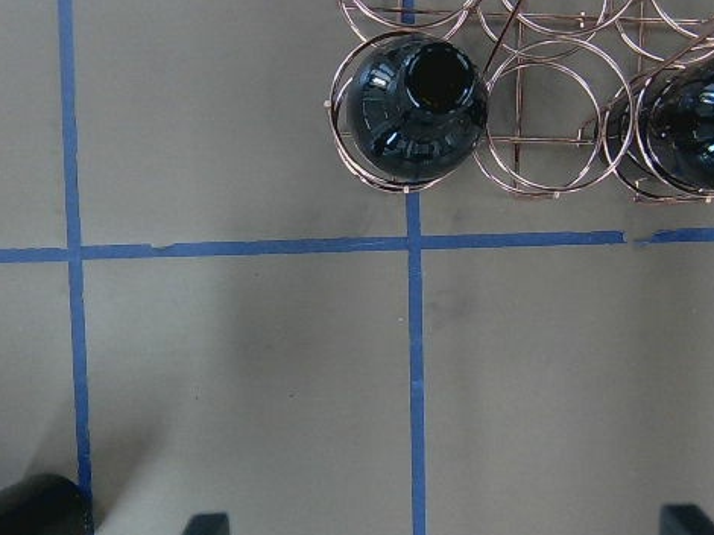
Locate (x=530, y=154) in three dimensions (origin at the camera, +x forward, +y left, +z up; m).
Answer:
(0.505, -0.127, 0.083)

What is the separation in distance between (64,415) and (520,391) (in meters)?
0.335

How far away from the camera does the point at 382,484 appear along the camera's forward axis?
0.523m

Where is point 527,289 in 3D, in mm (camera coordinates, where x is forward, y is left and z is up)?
(512, -126, -16)

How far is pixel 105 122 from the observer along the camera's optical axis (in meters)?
0.510

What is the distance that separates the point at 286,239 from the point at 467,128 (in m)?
0.209

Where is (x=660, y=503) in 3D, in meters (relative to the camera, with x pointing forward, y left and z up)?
(0.520, -0.229, -0.178)

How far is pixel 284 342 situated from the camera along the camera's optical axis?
51.8 cm

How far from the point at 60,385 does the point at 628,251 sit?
42.7 cm

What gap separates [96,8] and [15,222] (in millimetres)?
163

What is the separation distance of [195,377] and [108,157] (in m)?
0.171

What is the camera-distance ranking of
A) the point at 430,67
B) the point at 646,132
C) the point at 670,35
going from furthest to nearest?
the point at 670,35, the point at 646,132, the point at 430,67

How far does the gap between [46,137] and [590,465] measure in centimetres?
46.4

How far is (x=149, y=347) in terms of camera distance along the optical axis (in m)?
0.520

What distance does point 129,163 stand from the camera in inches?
20.15

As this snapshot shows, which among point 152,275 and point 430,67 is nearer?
point 430,67

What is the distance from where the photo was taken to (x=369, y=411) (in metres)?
0.520

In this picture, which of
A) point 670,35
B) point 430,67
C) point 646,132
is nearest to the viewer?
point 430,67

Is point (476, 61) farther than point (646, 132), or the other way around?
point (476, 61)

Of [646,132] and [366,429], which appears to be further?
[366,429]

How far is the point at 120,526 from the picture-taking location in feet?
1.737

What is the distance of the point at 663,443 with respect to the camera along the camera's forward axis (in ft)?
1.695

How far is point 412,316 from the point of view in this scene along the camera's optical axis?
0.515 metres
